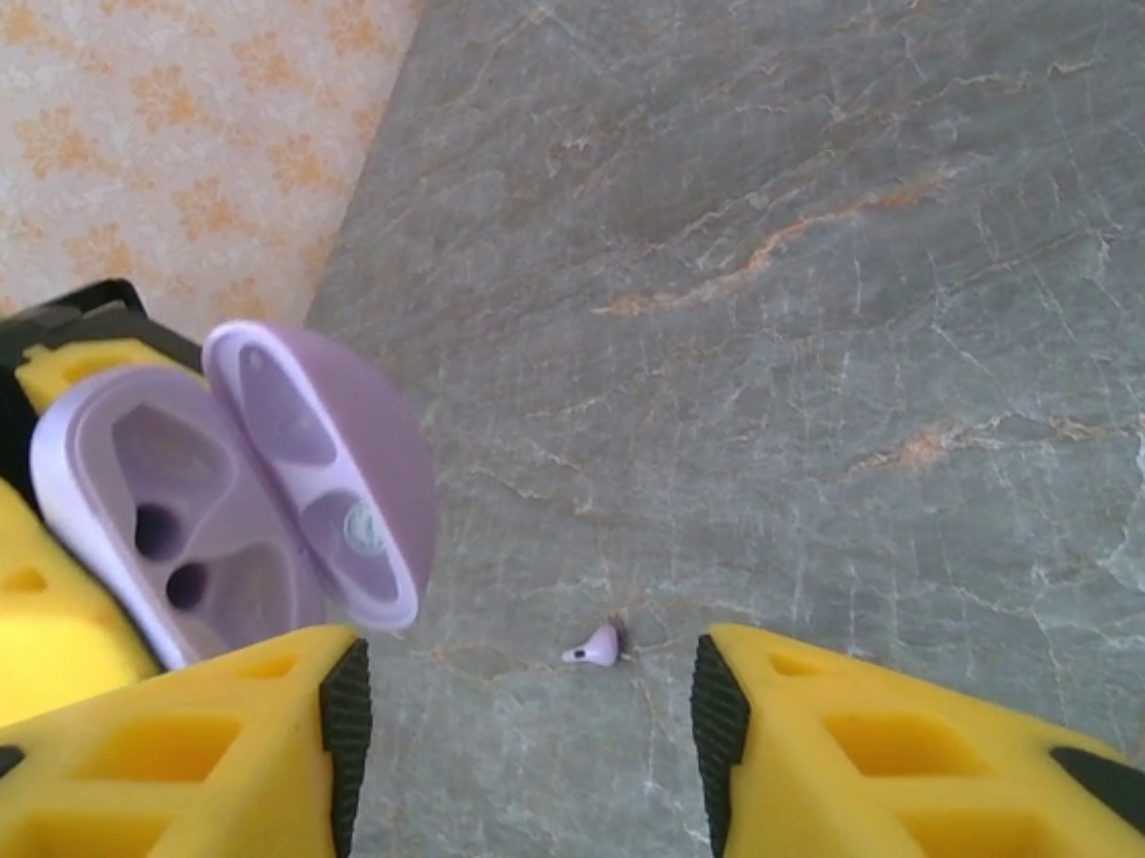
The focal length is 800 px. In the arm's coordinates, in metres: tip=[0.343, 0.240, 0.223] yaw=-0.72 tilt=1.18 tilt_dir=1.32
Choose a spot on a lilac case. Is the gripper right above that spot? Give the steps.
Lilac case: pixel (267, 490)
Where the gripper would land: (1090, 740)
Error right in the picture ~ -0.030 m
Error up in the picture ~ 0.024 m
Picture right, in the arm's axes = (cos(yaw), sin(yaw)) = (cos(-0.72), sin(-0.72)) = (0.752, -0.659)
Picture up, in the arm's axes = (-sin(yaw), cos(yaw)) = (0.659, 0.752)
Move = error right * picture right + error up * picture up = -0.030 * (0.752, -0.659) + 0.024 * (0.659, 0.752) = (-0.007, 0.038) m
New position = tip + move = (0.343, 0.240) + (-0.007, 0.038) = (0.336, 0.278) m
Distance to move = sqrt((-0.007)**2 + 0.038**2) = 0.039 m
Lined up (within 0.02 m)? 0.039 >= 0.02, so no
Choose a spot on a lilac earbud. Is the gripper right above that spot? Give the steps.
Lilac earbud: pixel (599, 652)
Where the gripper would land: (1090, 740)
Error right in the picture ~ -0.167 m
Error up in the picture ~ 0.043 m
Picture right, in the arm's axes = (cos(yaw), sin(yaw)) = (cos(-0.72), sin(-0.72)) = (0.752, -0.659)
Picture up, in the arm's axes = (-sin(yaw), cos(yaw)) = (0.659, 0.752)
Move = error right * picture right + error up * picture up = -0.167 * (0.752, -0.659) + 0.043 * (0.659, 0.752) = (-0.097, 0.142) m
New position = tip + move = (0.343, 0.240) + (-0.097, 0.142) = (0.246, 0.382) m
Distance to move = sqrt((-0.097)**2 + 0.142**2) = 0.172 m
Lined up (within 0.02 m)? 0.172 >= 0.02, so no
